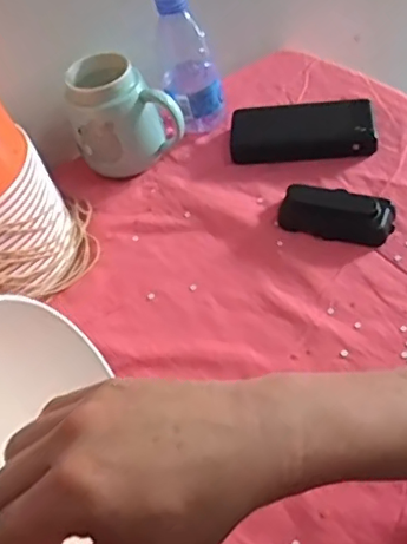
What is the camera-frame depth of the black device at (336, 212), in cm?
62.8
